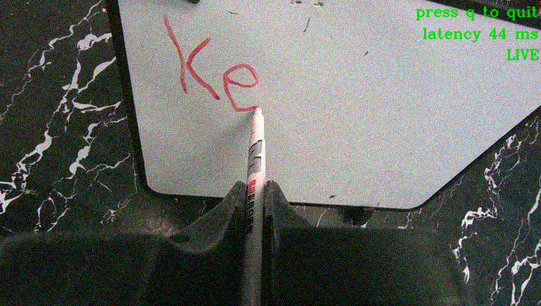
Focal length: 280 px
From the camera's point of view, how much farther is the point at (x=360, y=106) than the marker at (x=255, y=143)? About 1.4in.
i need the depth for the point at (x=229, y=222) It's about 3.5in away.
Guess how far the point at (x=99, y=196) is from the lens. It's 10.5in away.
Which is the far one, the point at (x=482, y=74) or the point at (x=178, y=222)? Looks like the point at (x=178, y=222).
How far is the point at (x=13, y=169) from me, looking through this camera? Its depth is about 9.9in.
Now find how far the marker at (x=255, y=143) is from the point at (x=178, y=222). Roughly 6.6in.
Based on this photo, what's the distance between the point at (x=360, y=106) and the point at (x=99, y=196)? About 9.9in.
